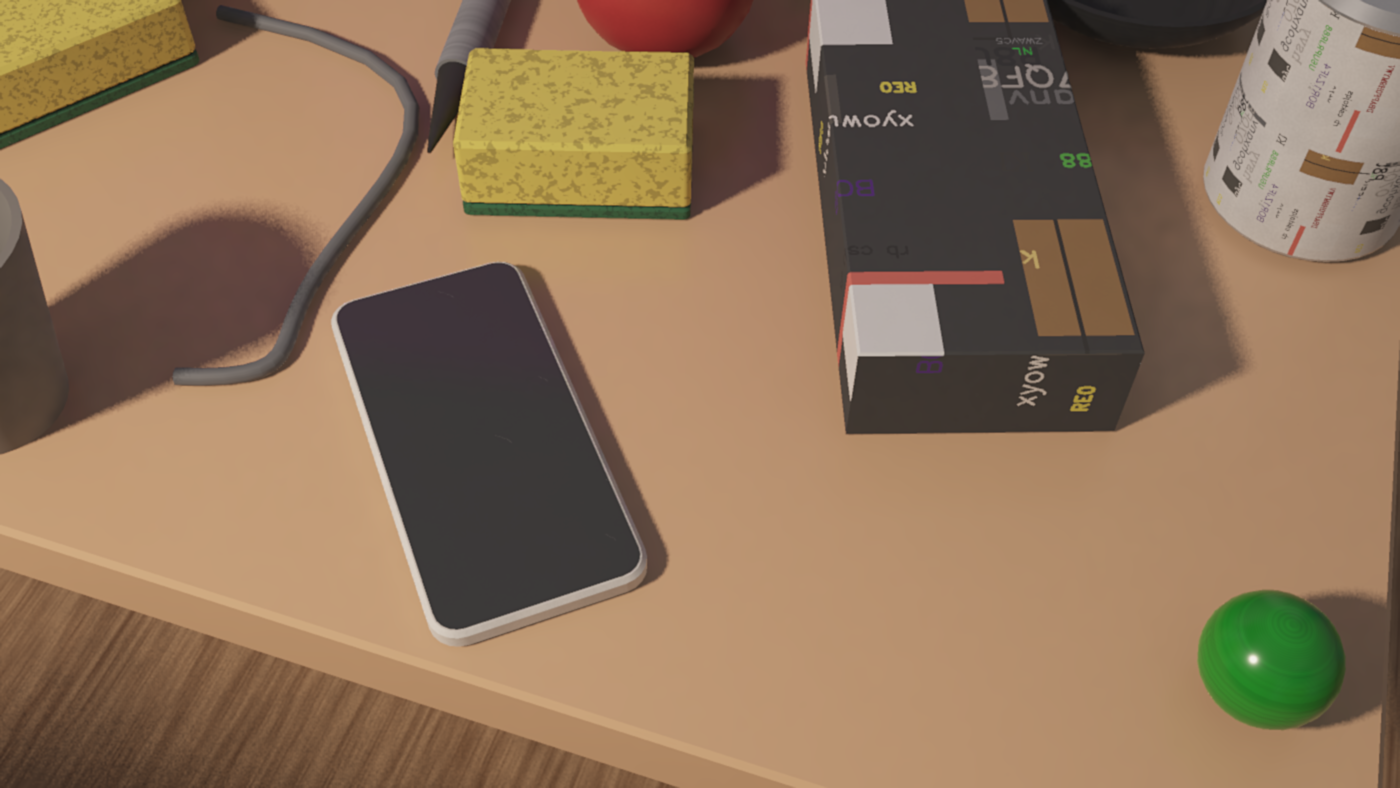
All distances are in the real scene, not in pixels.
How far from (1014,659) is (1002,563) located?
34mm

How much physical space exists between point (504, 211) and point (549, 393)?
9.4 centimetres

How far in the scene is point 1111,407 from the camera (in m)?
0.488

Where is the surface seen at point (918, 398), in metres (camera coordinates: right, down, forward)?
(0.071, 0.001, 0.481)

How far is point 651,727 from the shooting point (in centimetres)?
43.0

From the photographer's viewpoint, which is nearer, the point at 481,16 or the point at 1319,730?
the point at 1319,730

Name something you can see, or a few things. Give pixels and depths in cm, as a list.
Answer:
- box (963, 223): 50.0 cm
- ball (1271, 659): 40.6 cm

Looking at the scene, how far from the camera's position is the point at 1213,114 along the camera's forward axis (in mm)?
601

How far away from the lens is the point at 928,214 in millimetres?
502

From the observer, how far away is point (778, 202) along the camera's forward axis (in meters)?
0.566

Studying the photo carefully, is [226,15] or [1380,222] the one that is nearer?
[1380,222]

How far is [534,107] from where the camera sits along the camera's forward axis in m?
0.542

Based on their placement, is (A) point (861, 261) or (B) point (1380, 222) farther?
(B) point (1380, 222)

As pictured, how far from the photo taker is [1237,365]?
51.8 centimetres

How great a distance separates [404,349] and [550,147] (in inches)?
3.58

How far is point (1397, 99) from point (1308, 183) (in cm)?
4.4

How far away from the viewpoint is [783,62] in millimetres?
618

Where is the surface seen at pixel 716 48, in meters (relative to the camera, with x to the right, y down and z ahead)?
(0.007, -0.146, 0.623)
